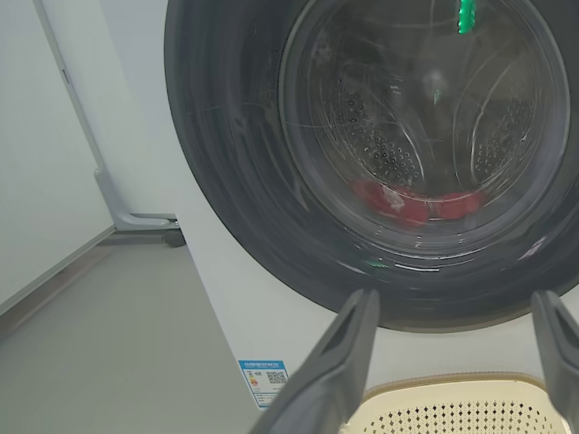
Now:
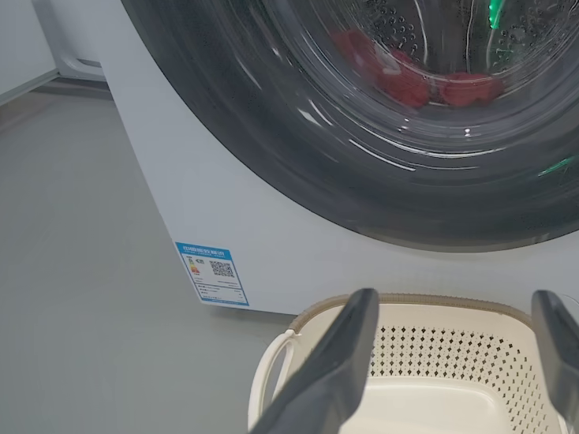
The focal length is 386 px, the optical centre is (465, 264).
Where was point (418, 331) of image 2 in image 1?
[447, 408]
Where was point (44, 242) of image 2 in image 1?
[119, 376]
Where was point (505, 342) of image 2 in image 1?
[525, 406]
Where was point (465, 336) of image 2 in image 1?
[489, 406]
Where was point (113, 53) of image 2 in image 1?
[197, 226]
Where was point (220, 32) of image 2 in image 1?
[275, 203]
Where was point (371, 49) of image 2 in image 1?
[381, 191]
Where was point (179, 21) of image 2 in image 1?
[247, 201]
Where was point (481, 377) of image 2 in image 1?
out of view
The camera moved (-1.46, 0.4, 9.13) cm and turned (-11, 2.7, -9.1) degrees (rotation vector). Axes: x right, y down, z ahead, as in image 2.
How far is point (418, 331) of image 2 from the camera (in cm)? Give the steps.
Same point in image 1: (447, 408)
Lens distortion: small
Without the rotation = (447, 408) rotated by (11, -2.7, 9.1) degrees = (414, 323)
Disparity in y = 323 − 331 = -8 px, too small to triangulate
Estimated depth ≈ 46.3 cm
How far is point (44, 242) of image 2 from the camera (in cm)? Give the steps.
Same point in image 1: (119, 376)
Lens distortion: too large to triangulate
Estimated depth ≈ 56.5 cm
